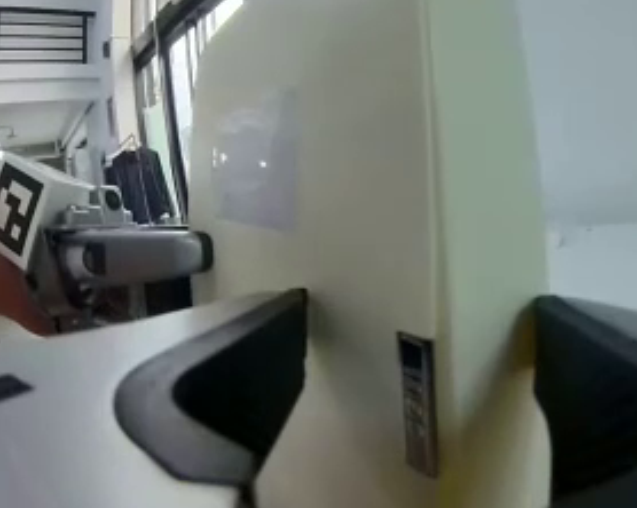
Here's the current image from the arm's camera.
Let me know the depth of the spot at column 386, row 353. 11.9 cm
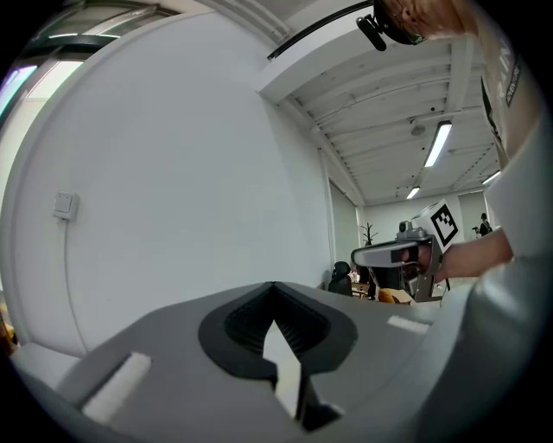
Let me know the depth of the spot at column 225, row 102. 59.5 cm
